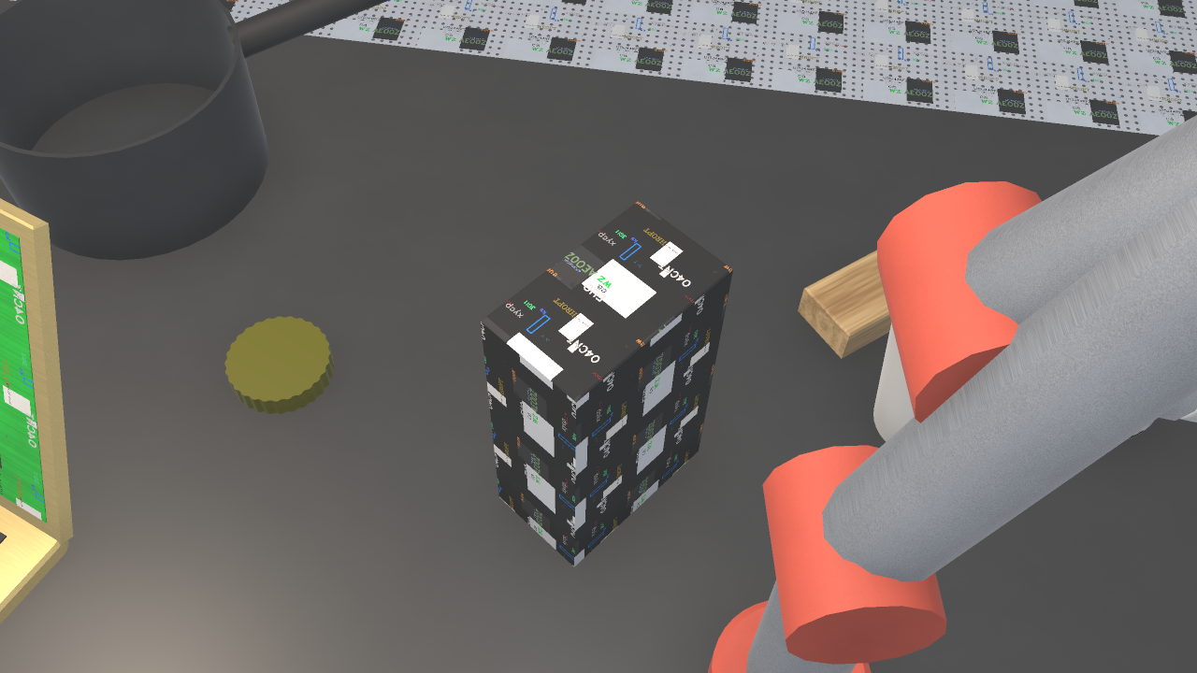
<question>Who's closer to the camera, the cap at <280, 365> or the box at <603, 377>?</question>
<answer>box</answer>
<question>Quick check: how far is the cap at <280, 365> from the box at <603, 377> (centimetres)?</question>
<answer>26.4</answer>
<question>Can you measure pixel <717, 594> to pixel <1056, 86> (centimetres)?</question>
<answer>194.8</answer>
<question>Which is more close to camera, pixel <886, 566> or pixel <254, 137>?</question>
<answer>pixel <886, 566></answer>
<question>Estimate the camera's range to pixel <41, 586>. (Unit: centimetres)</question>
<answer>58.8</answer>
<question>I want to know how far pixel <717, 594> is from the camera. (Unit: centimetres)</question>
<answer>59.4</answer>
